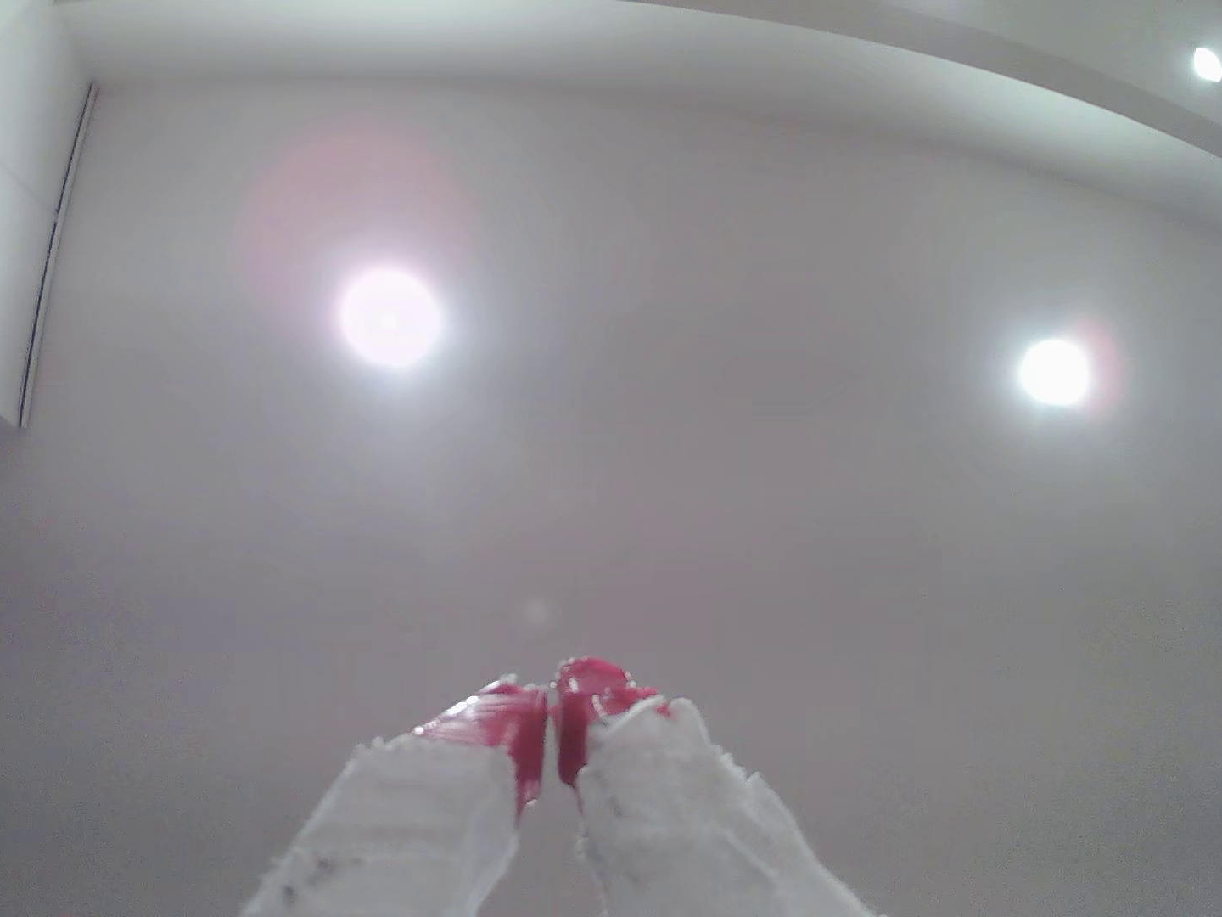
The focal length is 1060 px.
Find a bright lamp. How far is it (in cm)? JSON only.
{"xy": [389, 318], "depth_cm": 148.8}
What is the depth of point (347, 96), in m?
1.571
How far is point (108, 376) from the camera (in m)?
1.467
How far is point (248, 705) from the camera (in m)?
1.364
